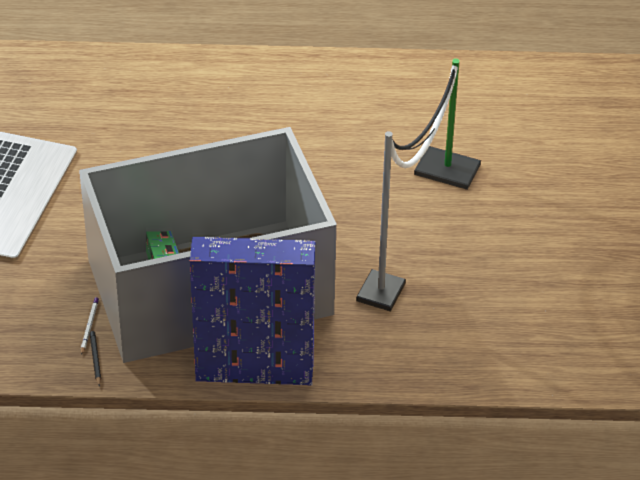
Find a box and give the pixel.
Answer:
(253, 310)

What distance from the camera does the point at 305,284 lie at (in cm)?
311.6

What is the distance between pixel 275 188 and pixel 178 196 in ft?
0.60

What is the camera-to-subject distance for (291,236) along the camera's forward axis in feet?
10.62

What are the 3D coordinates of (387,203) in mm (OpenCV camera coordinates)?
(114, -62, 3284)

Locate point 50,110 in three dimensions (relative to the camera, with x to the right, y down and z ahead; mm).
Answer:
(-526, -253, 3788)

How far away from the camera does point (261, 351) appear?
3.23 meters

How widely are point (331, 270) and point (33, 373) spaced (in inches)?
21.11

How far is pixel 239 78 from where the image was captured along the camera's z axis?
3864mm

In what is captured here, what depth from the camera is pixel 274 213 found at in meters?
3.54

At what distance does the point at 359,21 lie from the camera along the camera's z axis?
17.823 feet

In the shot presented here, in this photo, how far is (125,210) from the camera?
3.42 meters

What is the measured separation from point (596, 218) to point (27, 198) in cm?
105.2

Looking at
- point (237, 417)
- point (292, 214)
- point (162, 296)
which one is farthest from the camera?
point (237, 417)

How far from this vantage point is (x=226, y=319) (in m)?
3.18

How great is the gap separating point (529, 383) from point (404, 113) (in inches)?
28.53

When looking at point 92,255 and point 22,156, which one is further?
point 22,156

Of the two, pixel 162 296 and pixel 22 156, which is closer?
pixel 162 296
